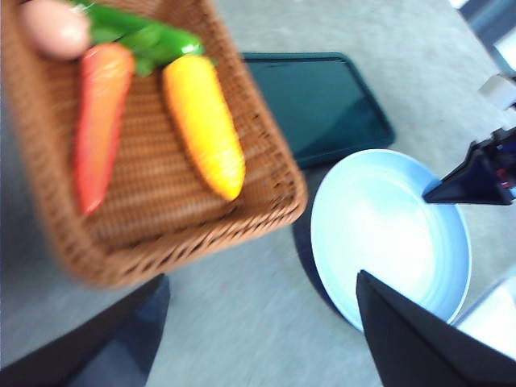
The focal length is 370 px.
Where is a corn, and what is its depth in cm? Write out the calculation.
Location: (205, 126)
Edge pixels: (181, 57), (230, 200)
Span in the image = √((230 − 181)² + (200 − 57)²) = 151 px
True span ≈ 13.8 cm
Depth = focal length × true span / span in the image = 370 × 13.8 / 151 = 33.8 cm
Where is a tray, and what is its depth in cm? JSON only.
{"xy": [318, 100], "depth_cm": 49.6}
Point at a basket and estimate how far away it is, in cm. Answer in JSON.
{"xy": [274, 172], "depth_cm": 33.2}
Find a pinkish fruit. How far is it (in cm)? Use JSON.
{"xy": [55, 27], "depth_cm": 29.6}
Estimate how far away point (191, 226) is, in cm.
31.1
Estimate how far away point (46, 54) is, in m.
0.310
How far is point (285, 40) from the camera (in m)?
0.531
